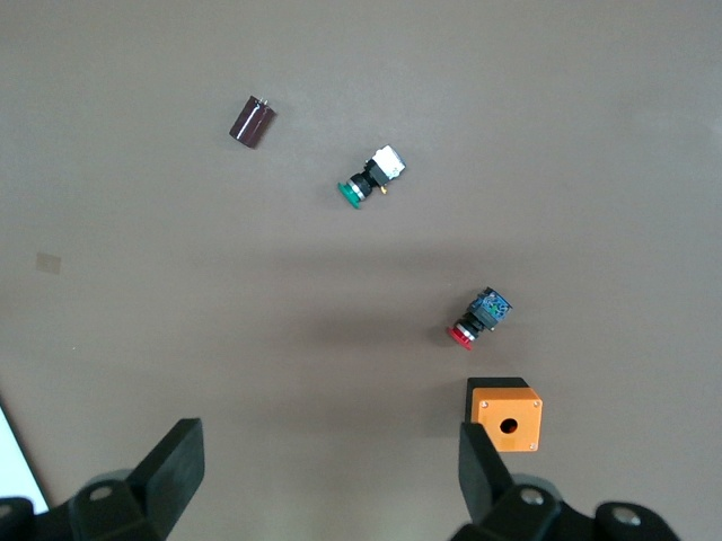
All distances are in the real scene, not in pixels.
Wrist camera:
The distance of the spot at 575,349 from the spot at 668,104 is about 32.1 cm.
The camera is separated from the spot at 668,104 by 51.4 cm.
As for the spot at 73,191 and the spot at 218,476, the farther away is the spot at 218,476.
